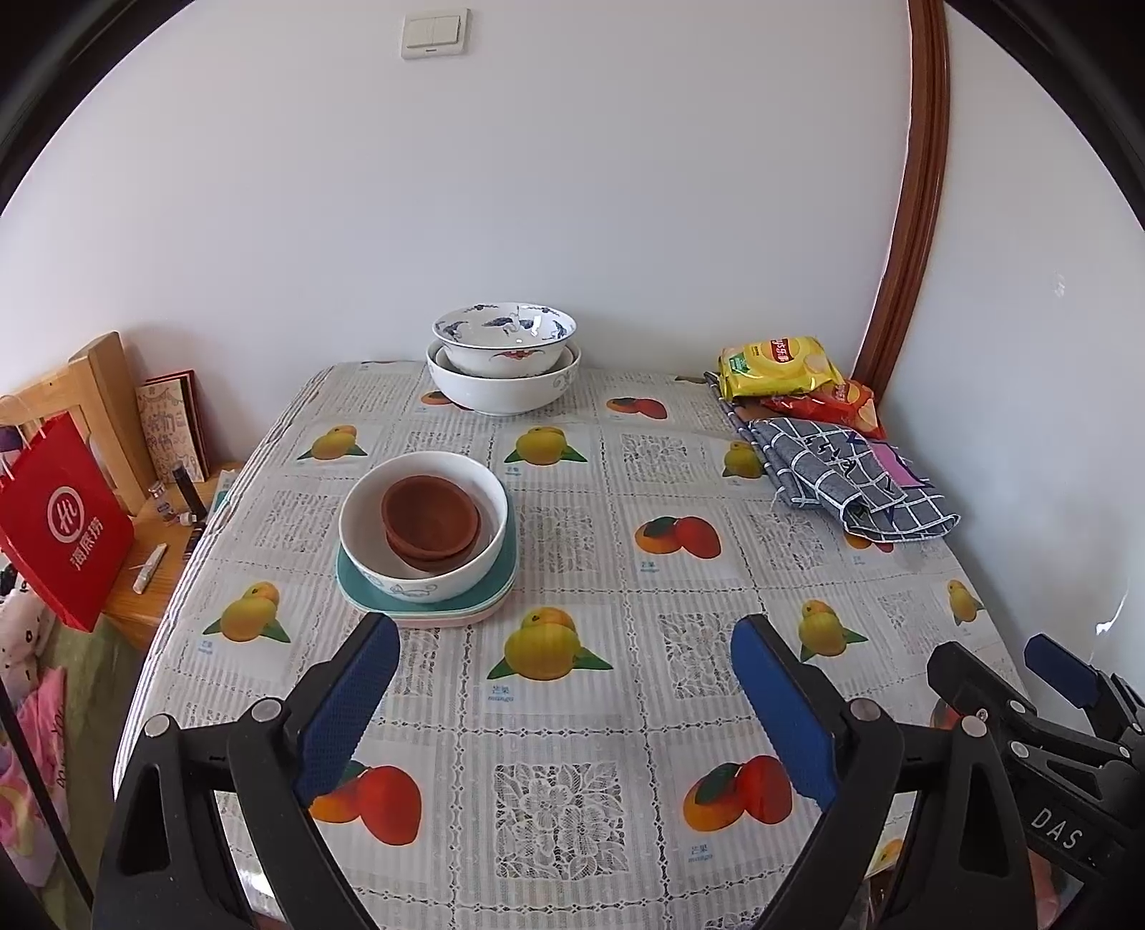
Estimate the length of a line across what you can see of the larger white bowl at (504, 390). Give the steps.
Actual size: about 16.5 cm
Edges: (432, 378), (572, 382)
Size in pixels = sqrt((572 - 432)^2 + (382 - 378)^2) = 140 px
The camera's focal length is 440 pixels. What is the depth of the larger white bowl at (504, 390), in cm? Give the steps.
Distance from the camera = focal length * actual size / size in pixels = 440 * 16.5 / 140 = 51.9 cm
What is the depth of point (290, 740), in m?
0.062
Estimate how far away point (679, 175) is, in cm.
49.9
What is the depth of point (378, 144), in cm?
42.7
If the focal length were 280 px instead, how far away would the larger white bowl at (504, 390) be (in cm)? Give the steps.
Distance from the camera = focal length * actual size / size in pixels = 280 * 16.5 / 140 = 33.0 cm
